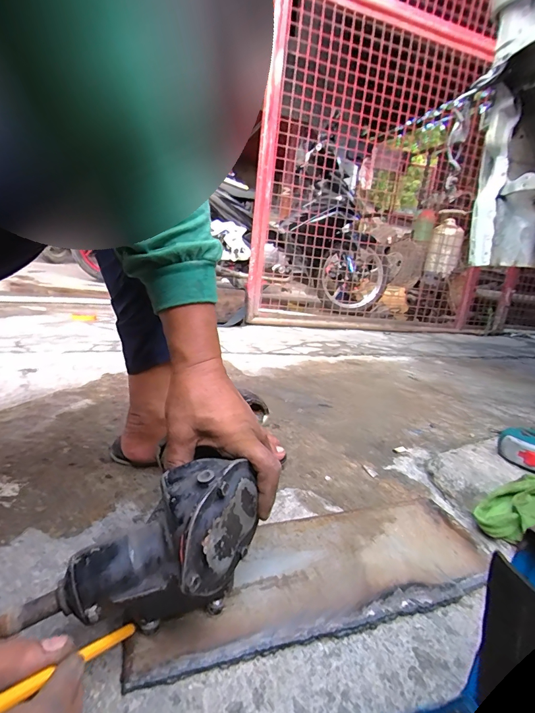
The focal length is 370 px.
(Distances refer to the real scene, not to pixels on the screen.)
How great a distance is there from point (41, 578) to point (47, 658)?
0.167 m

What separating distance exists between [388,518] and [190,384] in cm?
30.9

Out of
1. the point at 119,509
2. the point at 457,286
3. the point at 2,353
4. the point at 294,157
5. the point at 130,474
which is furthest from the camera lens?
the point at 457,286

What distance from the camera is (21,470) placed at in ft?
1.586

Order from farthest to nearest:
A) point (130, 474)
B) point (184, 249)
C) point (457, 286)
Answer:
point (457, 286)
point (130, 474)
point (184, 249)

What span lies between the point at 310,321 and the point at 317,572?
5.422 feet

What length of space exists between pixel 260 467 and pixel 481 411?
32.09 inches

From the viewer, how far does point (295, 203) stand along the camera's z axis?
5.850 feet

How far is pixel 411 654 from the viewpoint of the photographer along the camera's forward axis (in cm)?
30.8

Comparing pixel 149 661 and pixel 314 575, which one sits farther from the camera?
pixel 314 575

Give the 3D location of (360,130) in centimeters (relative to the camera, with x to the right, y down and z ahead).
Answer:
(43.8, -106.0, 172.8)

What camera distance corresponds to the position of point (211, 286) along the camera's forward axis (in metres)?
0.352

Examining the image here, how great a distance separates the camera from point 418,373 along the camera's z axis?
123.2 cm

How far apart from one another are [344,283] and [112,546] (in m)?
2.109

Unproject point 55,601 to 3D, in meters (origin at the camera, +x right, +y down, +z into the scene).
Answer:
(-0.144, 0.167, 0.251)

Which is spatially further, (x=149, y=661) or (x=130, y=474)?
(x=130, y=474)

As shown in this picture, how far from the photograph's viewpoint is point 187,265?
335 mm

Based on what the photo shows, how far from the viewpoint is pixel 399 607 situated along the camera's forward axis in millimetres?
339

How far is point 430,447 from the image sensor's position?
68.6 centimetres

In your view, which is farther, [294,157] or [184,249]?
[294,157]

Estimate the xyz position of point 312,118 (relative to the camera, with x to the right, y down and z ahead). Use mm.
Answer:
(199, -1050, 1622)

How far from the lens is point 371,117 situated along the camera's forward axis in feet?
5.537

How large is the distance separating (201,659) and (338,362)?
1.042m
